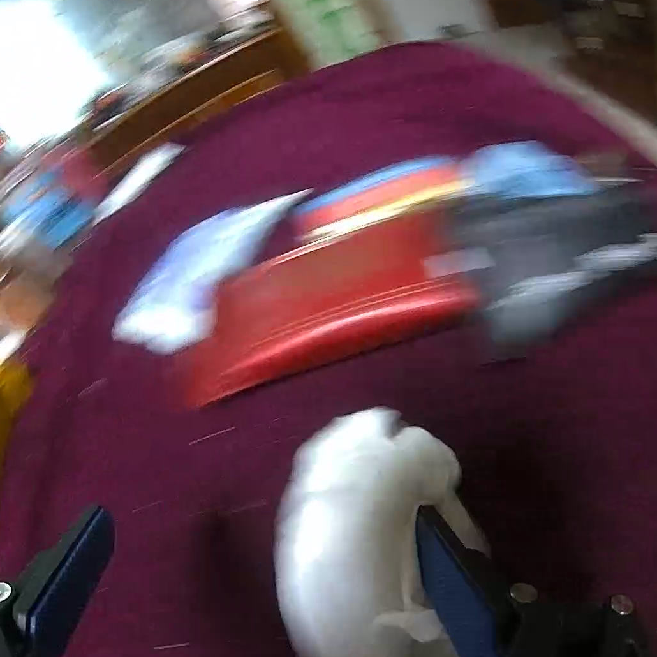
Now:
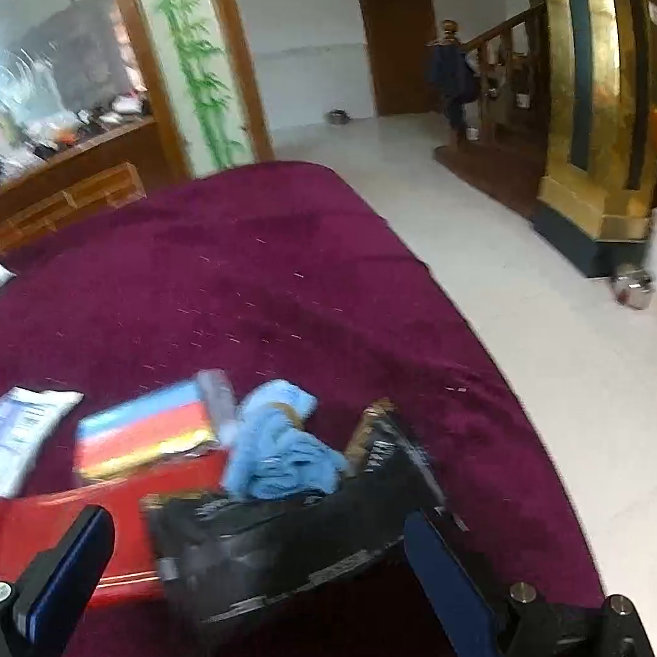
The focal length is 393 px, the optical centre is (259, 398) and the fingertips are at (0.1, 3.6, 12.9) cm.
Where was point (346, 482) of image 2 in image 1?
[597, 192]
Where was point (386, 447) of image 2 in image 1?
[615, 181]
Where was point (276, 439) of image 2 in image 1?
[535, 160]
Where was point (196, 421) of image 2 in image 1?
[440, 177]
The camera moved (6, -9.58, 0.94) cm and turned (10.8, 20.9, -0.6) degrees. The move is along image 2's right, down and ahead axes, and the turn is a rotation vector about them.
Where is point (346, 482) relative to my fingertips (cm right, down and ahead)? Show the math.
Same point in image 1: (597, 192)
Lens distortion: too large to triangulate
Estimated depth ~ 15.0 cm
Right of the camera = (x - centre x) * depth / focal length = (346 - 259) * 15.0 / 393 = 3.3 cm
Down from the camera = (y - centre y) * depth / focal length = (482 - 398) * 15.0 / 393 = 3.2 cm
Offset = (right, down, depth) - fingertips = (3.3, 3.2, 15.0) - (0.1, 3.6, 12.9) = (3.2, -0.4, 2.1) cm
Between the fingers? no
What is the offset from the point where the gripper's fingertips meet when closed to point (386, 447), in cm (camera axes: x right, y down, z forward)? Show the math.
Same point in image 1: (615, 181)
Lens distortion: too large to triangulate
Estimated depth ~ 16.0 cm
Right of the camera ~ 5.4 cm
Down from the camera ~ 2.1 cm
Offset = (right, down, depth) - fingertips = (5.4, 2.1, 16.0) - (0.1, 3.6, 12.9) = (5.3, -1.5, 3.1) cm
Between the fingers? no
